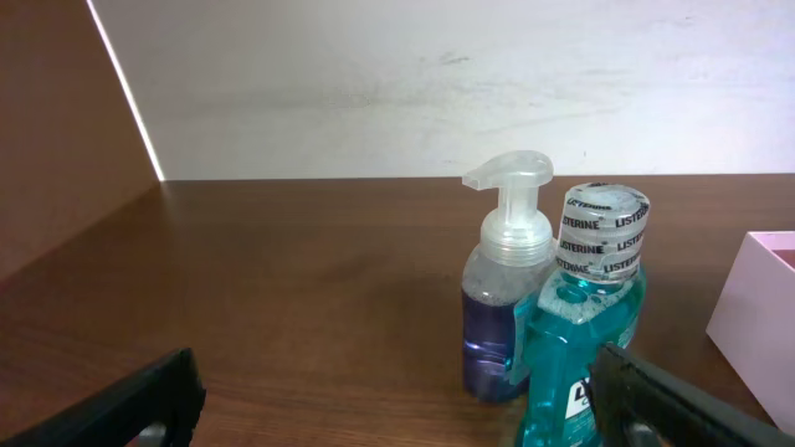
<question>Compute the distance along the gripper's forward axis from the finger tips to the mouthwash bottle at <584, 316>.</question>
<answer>59 mm</answer>
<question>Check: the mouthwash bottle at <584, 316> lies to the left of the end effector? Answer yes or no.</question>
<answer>no</answer>
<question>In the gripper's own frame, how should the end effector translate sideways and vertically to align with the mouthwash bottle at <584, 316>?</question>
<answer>right: 76 mm, down: 32 mm</answer>
